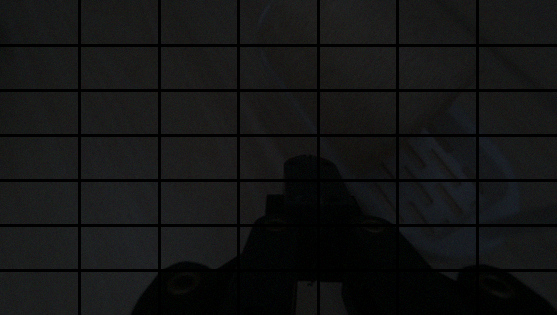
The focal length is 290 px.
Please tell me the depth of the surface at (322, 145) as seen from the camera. 15.4 centimetres.
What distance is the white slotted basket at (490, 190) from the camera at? 13.6 centimetres.
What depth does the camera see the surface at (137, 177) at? 14.7 centimetres.
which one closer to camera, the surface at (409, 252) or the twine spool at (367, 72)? The surface at (409, 252).
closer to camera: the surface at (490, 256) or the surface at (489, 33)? The surface at (490, 256).
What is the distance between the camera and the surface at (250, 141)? 15.4 centimetres.
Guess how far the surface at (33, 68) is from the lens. 17.4 centimetres.
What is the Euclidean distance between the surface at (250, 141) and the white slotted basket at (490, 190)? 12.1 centimetres.
